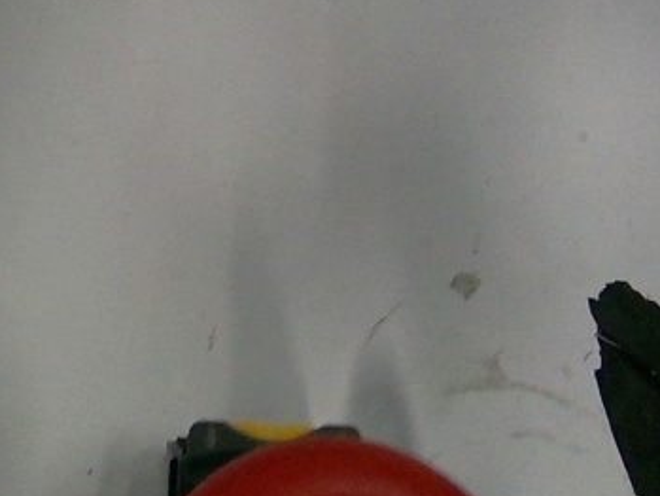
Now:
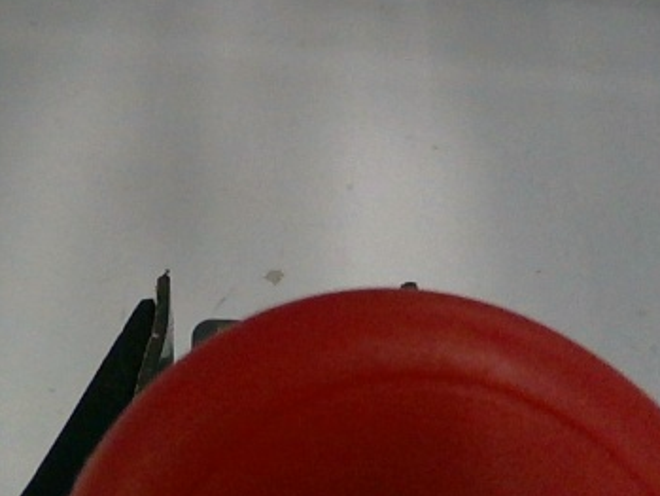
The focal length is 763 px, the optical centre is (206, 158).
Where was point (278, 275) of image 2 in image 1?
[473, 282]
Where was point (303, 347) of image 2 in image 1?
on the gripper
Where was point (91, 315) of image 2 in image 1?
[152, 339]
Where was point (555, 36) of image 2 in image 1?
out of view
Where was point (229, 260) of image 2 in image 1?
[388, 252]
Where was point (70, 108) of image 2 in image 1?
out of view
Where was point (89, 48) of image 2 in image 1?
out of view
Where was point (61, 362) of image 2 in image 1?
[99, 424]
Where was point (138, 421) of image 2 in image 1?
on the gripper
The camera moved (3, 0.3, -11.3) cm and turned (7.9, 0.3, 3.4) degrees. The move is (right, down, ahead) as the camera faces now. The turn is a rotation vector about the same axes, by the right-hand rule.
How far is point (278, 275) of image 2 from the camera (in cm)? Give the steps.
In image 1: (473, 282)
Lens distortion: small
Without the rotation = (473, 282) rotated by (-7.9, -0.3, -3.4) degrees = (487, 376)
Shift in x = 487 - 278 = 209 px
Pixels from centre = 487 - 206 = 281 px
Depth = (focal length * move right - pixels from centre * move ahead) / shift = (763 * 3 - 281 * (-11.3)) / 209 = (2289 - (-3175.3)) / 209 = 5464.3 / 209 = 26.1 cm
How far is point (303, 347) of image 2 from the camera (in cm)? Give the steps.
In image 1: it moves with the camera, so can't triangulate
Estimated depth ~ 7.3 cm
